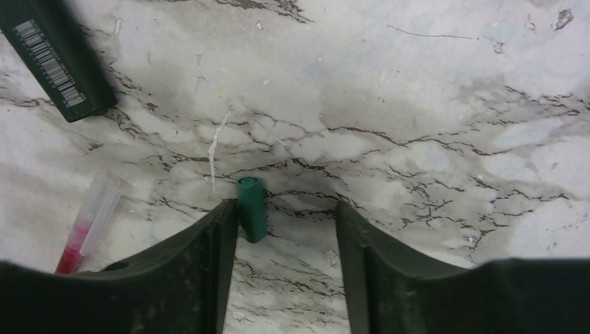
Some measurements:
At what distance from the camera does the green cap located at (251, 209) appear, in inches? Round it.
6 inches
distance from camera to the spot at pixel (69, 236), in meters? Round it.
0.15 meters
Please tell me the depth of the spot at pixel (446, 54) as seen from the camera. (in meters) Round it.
0.13 meters
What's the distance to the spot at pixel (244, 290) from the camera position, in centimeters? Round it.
17 centimeters
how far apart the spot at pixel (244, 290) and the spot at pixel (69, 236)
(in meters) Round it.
0.10 meters
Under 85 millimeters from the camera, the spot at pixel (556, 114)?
no
